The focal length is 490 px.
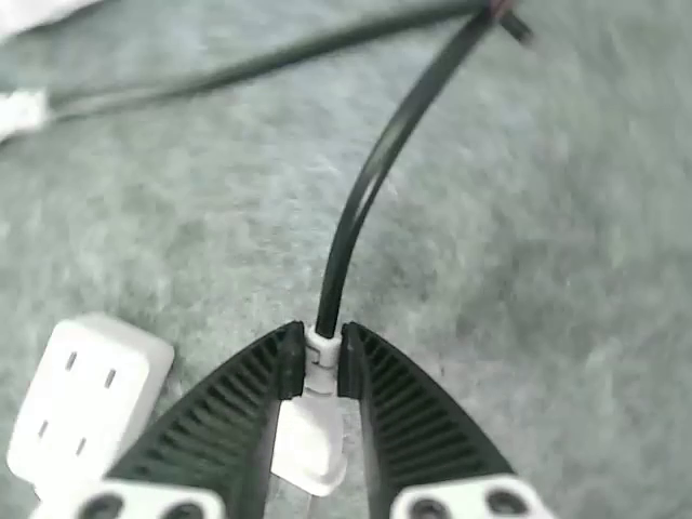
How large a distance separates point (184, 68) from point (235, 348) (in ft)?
0.29

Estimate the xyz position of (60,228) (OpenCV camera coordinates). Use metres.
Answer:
(-0.090, -0.008, 0.157)

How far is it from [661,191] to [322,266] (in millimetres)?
103

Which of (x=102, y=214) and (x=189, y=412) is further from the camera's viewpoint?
(x=102, y=214)

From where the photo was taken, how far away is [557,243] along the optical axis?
5.87 inches

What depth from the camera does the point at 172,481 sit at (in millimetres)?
78

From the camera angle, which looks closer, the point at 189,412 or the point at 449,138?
the point at 189,412

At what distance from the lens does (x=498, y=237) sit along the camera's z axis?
150mm

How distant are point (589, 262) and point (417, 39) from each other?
0.276 feet

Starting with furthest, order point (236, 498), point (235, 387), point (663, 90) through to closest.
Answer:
point (663, 90) → point (235, 387) → point (236, 498)

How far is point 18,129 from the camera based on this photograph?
6.23 inches

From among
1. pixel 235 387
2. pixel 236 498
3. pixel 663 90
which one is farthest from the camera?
pixel 663 90

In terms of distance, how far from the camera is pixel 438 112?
0.481ft

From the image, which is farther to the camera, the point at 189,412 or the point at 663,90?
the point at 663,90

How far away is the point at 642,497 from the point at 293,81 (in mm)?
172

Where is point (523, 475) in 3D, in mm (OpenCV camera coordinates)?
(59, 71, 159)

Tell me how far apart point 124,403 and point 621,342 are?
151 millimetres

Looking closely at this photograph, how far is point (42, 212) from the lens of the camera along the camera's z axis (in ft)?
0.52

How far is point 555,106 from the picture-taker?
0.14 meters

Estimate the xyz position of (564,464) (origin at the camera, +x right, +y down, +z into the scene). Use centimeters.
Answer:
(7.1, 6.7, 15.7)

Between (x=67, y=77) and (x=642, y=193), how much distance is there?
0.18 metres

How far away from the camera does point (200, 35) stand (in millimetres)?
149

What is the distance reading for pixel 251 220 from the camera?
15.3 centimetres
